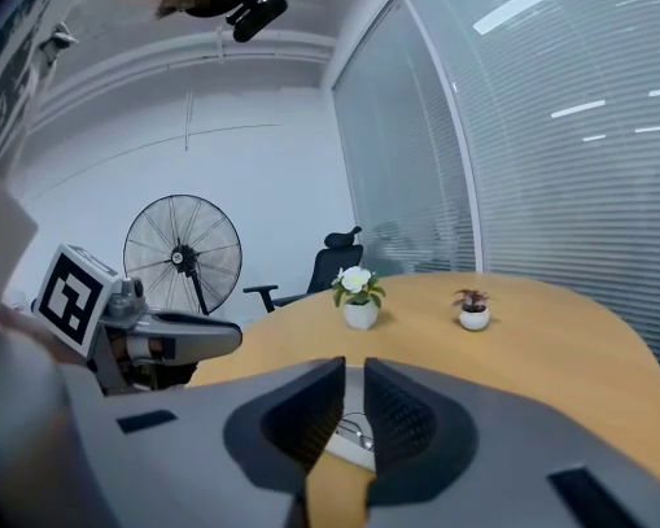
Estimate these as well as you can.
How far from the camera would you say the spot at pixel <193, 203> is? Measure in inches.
roughly 45 inches

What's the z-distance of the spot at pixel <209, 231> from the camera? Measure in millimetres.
roughly 1212 millimetres

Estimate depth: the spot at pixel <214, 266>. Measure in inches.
roughly 49 inches

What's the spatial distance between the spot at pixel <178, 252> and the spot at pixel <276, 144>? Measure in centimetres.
roughly 122 centimetres

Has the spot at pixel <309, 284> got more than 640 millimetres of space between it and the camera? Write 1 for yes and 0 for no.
1

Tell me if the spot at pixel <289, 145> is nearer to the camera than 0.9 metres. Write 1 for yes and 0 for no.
0

